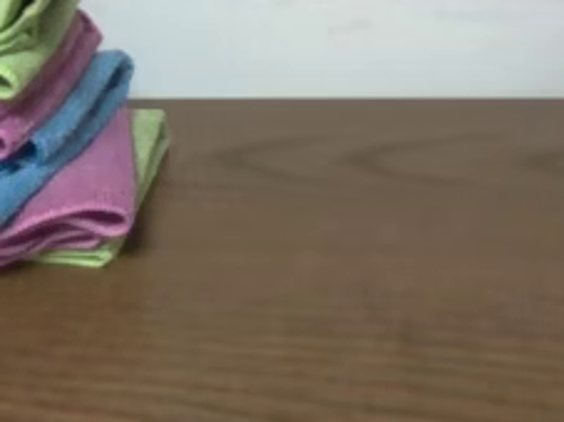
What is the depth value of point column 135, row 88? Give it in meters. 0.65 m
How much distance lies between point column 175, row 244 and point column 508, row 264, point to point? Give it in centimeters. 18 cm
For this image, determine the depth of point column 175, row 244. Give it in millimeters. 449 mm
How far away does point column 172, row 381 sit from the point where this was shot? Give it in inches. 14 in
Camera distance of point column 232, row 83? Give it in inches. 26 in
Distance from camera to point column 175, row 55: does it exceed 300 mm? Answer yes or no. yes
